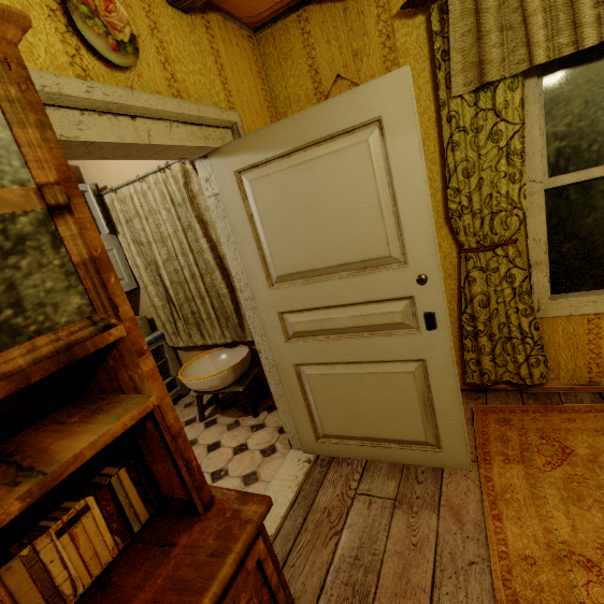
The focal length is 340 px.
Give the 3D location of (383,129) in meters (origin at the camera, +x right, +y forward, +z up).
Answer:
(0.36, 1.56, 0.77)

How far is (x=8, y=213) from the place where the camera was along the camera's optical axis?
2.17 feet

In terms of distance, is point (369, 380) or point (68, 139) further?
point (369, 380)

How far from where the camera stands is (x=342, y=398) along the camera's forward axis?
2165mm

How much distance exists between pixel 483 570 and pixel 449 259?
5.84ft

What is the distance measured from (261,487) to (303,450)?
0.38 meters

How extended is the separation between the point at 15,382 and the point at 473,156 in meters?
2.34

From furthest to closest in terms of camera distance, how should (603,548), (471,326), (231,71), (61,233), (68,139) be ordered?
(471,326) → (231,71) → (603,548) → (68,139) → (61,233)

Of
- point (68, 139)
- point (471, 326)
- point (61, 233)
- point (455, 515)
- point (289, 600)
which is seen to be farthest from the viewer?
point (471, 326)

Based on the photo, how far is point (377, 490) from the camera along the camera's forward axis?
2040 millimetres

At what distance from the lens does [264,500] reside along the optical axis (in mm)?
966

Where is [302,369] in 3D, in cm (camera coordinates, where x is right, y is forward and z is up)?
(0, 223, -44)

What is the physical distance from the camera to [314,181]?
176cm

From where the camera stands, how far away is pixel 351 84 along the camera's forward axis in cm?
231

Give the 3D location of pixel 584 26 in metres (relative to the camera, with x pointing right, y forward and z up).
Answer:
(1.35, 1.67, 1.31)

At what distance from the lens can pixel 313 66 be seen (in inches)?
93.4

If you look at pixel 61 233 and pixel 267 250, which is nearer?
pixel 61 233

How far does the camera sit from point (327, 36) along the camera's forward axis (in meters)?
2.28

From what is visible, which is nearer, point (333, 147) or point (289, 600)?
point (289, 600)

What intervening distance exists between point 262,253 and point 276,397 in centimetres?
105

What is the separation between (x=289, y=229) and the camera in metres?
1.91

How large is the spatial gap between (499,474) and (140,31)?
9.42 feet

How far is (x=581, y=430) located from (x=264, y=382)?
8.52 feet
